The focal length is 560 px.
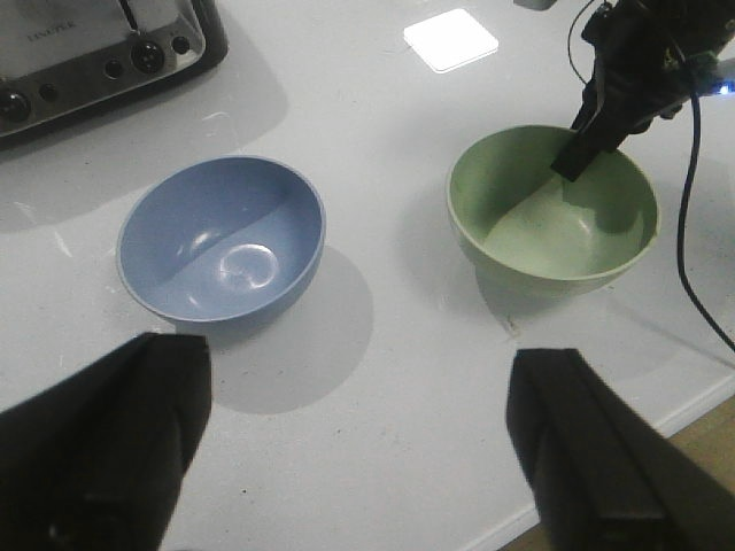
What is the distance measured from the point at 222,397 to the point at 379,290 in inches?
4.98

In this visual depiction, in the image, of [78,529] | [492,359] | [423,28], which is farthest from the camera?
[423,28]

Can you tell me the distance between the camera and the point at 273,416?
353mm

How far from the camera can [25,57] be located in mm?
450

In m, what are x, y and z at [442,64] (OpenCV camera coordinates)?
(0.071, -0.177, 0.539)

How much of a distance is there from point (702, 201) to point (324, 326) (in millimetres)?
297

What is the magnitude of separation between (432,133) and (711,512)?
0.439 m

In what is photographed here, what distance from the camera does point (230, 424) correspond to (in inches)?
13.83

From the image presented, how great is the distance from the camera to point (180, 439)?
3.64 inches

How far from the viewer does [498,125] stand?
19.17 inches

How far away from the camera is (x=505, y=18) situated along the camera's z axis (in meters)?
0.574

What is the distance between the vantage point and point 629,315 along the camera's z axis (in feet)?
1.238

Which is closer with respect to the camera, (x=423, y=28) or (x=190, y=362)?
(x=190, y=362)

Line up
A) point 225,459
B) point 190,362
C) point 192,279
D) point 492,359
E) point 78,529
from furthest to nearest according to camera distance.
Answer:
point 192,279 > point 492,359 > point 225,459 > point 190,362 > point 78,529

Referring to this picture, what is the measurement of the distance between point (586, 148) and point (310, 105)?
25.2cm

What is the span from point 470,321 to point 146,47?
14.14 inches

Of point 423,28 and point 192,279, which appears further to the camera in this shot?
point 423,28

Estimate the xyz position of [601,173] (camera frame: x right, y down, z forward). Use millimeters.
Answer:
(160, -52, 391)

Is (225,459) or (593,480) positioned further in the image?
(225,459)

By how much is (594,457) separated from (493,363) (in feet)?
0.962

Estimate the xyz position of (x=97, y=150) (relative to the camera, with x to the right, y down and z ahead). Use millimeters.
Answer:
(-239, -87, 499)

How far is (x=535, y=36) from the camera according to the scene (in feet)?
1.819

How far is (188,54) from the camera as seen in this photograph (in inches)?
20.02
